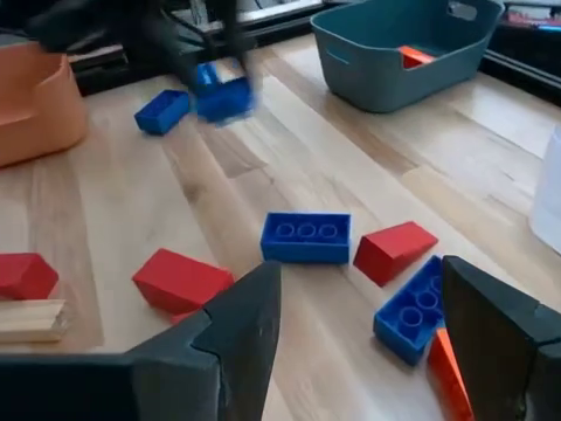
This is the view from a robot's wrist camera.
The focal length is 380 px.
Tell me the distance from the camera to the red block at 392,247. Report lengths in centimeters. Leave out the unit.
26.6
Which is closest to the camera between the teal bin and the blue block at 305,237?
blue block
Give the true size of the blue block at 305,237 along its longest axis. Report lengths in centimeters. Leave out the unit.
6.4
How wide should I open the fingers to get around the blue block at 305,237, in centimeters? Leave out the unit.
3.8
